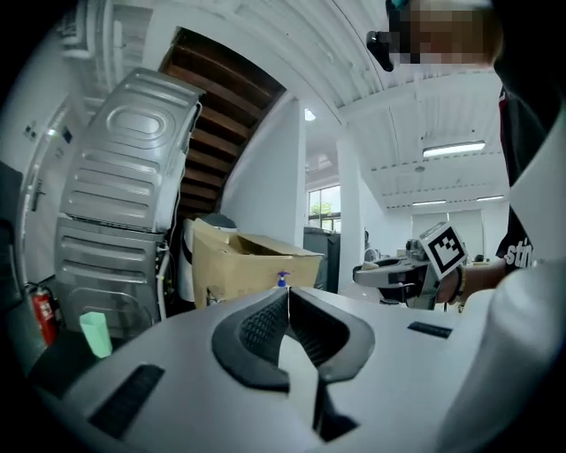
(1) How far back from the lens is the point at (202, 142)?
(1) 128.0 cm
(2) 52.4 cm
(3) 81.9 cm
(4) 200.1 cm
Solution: 1
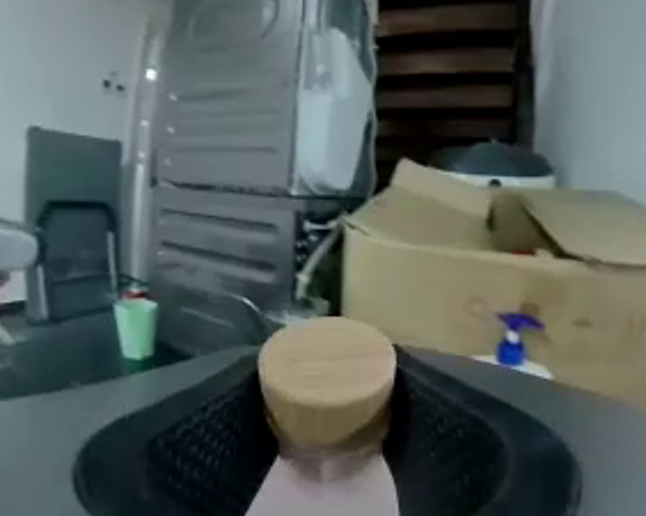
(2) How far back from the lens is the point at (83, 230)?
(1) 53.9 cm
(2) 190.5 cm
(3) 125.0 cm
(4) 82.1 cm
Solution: 2
